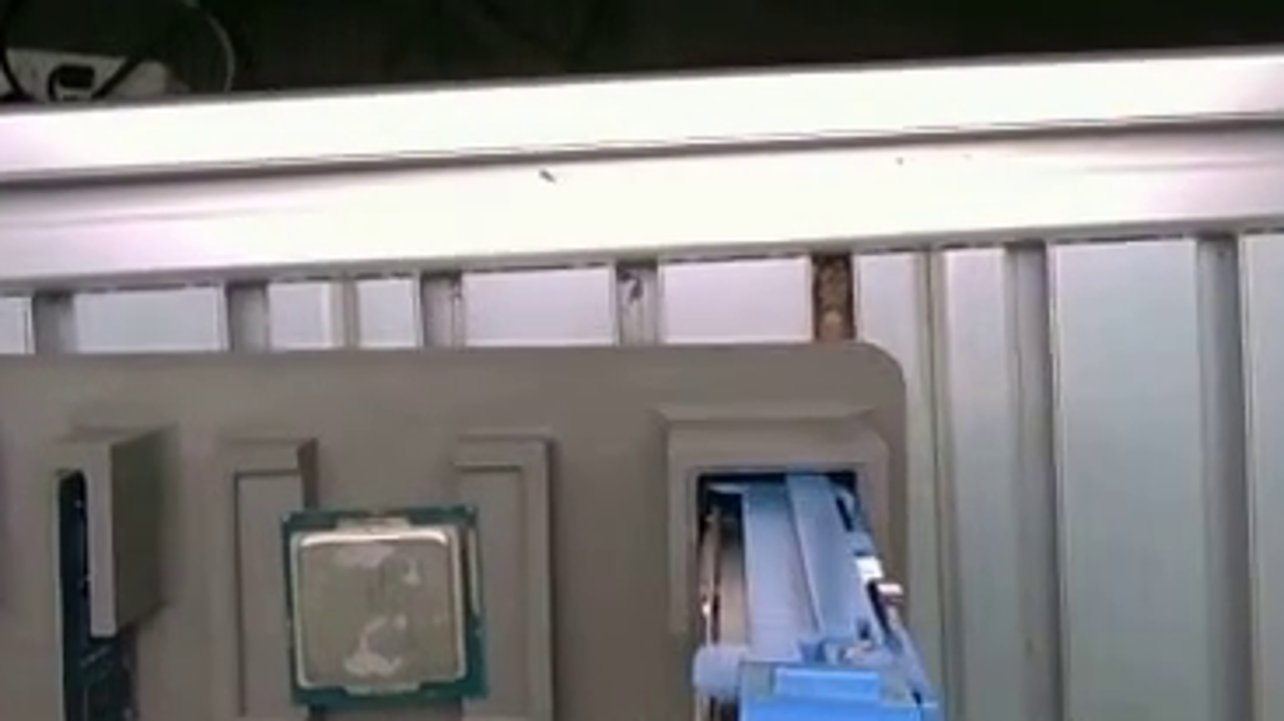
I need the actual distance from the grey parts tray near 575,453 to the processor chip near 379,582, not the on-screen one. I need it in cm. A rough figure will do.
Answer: 4 centimetres
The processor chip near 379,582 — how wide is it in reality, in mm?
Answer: 35 millimetres
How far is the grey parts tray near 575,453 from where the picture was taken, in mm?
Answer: 277 millimetres
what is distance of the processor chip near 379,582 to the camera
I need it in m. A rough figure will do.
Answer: 0.26 metres
